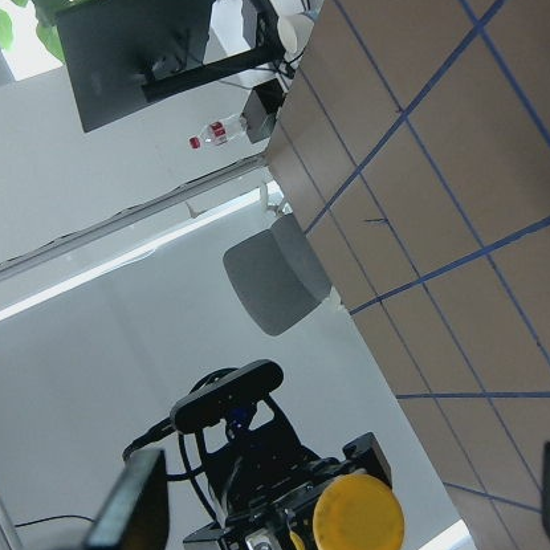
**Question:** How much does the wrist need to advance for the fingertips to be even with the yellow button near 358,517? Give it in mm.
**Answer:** 162 mm

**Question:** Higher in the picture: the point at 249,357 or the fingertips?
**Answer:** the point at 249,357

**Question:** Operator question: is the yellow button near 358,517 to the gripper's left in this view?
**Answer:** nope

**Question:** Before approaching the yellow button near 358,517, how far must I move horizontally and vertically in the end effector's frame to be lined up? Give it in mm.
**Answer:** 15 mm to the right, 109 mm down

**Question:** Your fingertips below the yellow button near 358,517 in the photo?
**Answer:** nope

